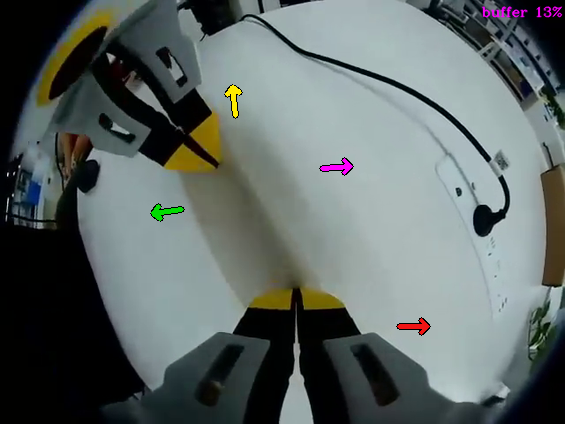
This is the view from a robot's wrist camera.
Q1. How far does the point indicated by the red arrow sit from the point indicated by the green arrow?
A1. 328 mm

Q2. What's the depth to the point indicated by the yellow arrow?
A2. 191 mm

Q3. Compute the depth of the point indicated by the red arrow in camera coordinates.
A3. 125 mm

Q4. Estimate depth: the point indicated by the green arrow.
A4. 172 mm

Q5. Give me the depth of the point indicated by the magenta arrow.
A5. 160 mm

